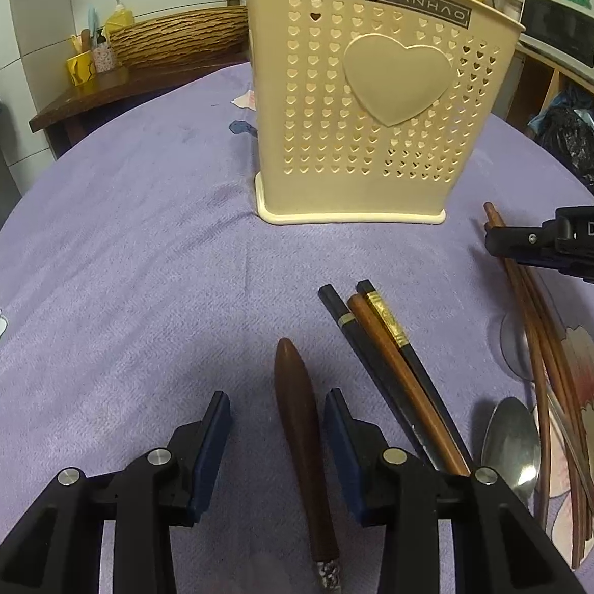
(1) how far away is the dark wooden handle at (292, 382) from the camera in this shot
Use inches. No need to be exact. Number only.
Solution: 5
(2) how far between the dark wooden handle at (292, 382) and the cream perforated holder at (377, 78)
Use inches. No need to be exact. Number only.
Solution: 6
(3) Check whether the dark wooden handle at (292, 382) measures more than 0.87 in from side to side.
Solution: nope
